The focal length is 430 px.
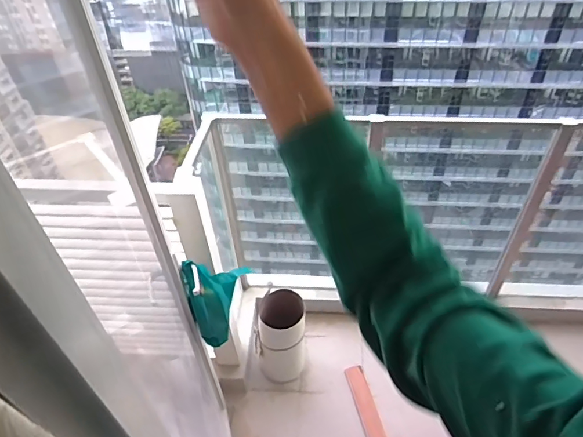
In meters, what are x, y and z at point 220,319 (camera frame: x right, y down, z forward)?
(-0.223, 0.320, 1.381)

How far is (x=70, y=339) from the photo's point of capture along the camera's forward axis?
1.181 ft

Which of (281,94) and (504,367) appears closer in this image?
(504,367)

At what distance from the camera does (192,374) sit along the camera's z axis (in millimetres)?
1776

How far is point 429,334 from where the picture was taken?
0.299 m

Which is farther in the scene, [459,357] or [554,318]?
[554,318]

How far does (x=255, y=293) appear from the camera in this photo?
7.580 feet

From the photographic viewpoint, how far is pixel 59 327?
0.344 metres

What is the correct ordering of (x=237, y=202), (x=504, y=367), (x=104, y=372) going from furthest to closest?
(x=237, y=202)
(x=104, y=372)
(x=504, y=367)

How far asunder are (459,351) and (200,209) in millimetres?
1162

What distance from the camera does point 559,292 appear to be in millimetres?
2339

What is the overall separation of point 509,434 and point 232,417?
194.2cm

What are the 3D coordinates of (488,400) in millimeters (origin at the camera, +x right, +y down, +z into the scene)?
(115, 106, 249)

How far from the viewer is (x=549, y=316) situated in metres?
2.384

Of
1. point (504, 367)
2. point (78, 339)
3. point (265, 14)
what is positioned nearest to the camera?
point (504, 367)

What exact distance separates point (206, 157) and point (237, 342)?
0.834 m

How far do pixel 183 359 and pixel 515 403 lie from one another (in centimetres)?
169.9

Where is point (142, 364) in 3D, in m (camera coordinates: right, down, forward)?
(-0.588, 0.579, 1.735)

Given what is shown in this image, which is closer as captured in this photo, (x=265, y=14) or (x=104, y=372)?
(x=265, y=14)

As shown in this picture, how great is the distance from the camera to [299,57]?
0.326 m

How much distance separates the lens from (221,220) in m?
1.945

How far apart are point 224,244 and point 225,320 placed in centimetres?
66.6

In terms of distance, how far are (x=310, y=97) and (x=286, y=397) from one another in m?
1.956
